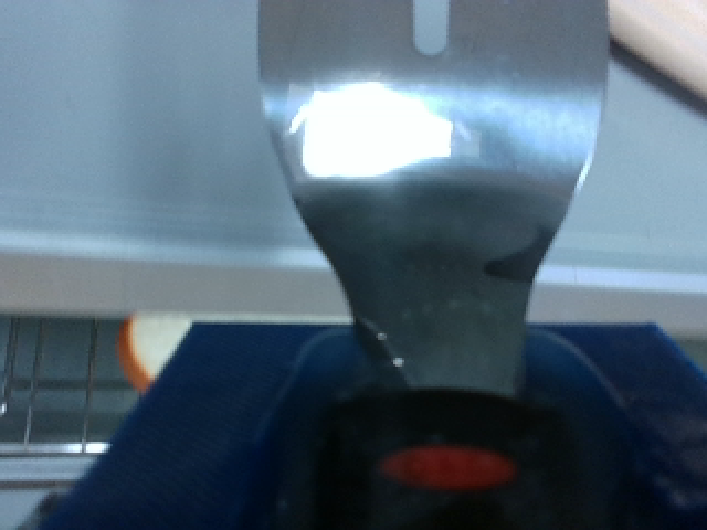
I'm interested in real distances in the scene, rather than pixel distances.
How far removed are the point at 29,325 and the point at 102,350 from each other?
0.090ft

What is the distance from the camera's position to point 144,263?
0.504ft

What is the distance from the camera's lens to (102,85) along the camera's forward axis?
0.527 ft

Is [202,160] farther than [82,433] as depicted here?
No

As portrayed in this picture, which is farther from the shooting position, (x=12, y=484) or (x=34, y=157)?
(x=12, y=484)

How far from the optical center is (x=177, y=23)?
0.568 ft

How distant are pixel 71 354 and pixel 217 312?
0.114m

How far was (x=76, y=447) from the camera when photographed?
24.0 cm

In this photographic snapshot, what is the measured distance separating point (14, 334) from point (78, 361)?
0.98 inches

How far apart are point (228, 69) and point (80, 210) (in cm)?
5.2

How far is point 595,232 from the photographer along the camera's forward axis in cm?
18.9

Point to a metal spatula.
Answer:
(434, 166)

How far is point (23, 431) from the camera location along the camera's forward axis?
0.237 m

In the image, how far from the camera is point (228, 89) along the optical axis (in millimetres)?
170

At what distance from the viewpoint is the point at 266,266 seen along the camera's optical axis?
0.525 feet

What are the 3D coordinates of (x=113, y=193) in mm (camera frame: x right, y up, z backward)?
(-56, 16, -152)

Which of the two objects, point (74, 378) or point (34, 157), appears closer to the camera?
point (34, 157)

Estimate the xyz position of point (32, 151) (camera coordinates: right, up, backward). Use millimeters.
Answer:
(-73, 25, -150)
